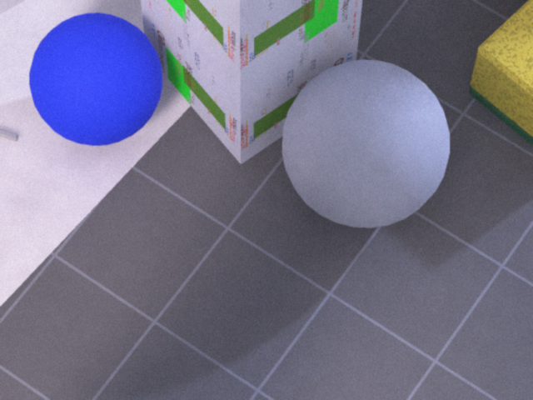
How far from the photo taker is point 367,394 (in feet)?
2.456

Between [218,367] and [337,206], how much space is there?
0.274 ft

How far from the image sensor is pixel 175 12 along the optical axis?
2.452 feet

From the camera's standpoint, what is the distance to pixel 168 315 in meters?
0.763

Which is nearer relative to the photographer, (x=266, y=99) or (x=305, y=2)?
(x=305, y=2)

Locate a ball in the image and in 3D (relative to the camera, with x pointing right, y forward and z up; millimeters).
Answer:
(96,79), at (-70, 751, 50)

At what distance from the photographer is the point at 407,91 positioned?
2.415ft

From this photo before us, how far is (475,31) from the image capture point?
2.707 feet

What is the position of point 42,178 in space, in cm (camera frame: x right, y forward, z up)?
(-9.7, 79.0, 0.9)

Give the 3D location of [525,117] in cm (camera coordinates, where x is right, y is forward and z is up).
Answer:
(11.1, 78.6, 3.5)

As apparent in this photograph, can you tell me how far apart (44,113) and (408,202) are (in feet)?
0.517

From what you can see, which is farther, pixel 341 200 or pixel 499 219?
pixel 499 219

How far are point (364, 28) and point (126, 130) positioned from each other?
0.418ft

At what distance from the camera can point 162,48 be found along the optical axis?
2.597ft

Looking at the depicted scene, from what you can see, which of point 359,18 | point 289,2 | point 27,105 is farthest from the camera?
point 27,105

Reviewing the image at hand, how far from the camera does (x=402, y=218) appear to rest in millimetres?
756

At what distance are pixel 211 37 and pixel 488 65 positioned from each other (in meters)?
0.128

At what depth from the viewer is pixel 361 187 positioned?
28.74 inches
